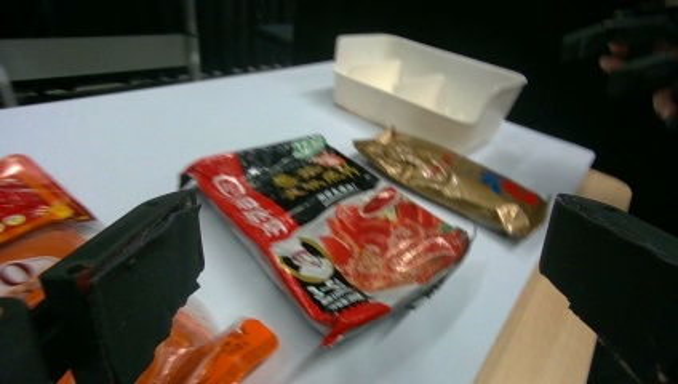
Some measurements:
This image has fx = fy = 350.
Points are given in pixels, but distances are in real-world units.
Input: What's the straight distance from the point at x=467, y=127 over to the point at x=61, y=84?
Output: around 209.6 centimetres
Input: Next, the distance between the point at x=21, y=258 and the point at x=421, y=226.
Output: around 25.2 centimetres
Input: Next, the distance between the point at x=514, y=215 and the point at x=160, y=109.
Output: around 41.4 centimetres
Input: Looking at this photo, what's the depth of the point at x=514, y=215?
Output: around 30.8 centimetres
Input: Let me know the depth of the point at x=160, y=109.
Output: around 42.7 centimetres
